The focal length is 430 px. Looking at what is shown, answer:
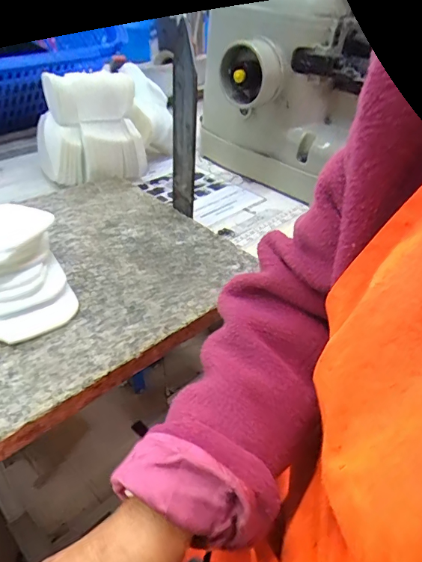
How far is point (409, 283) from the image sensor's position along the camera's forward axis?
0.193m

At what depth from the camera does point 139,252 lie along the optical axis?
1.556 feet

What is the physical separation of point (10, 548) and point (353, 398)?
0.924 metres

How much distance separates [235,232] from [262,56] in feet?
0.735

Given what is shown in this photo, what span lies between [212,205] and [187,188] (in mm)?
103

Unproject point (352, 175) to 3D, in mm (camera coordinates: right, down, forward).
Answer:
(71, -53, 215)

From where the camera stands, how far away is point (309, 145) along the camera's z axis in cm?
61.6

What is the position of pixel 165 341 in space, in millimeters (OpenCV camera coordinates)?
(-40, 54, 382)

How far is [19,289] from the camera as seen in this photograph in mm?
381

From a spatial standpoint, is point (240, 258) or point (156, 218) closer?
point (240, 258)

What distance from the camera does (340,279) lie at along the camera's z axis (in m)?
0.243

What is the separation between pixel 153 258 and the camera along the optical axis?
46.9cm

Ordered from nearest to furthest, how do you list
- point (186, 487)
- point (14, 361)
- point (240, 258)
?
point (186, 487) → point (14, 361) → point (240, 258)

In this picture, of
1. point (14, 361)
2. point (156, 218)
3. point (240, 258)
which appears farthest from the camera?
point (156, 218)

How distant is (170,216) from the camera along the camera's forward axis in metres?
0.539

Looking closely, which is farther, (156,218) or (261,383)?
(156,218)

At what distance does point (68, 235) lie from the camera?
0.492 meters

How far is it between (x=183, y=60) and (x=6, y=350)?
0.336m

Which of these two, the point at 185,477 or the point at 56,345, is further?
the point at 56,345

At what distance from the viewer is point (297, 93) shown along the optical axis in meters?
0.602

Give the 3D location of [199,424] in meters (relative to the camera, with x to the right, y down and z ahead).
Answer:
(-0.007, 0.083, 0.248)

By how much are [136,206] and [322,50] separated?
31.5cm

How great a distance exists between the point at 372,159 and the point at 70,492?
99.4 cm
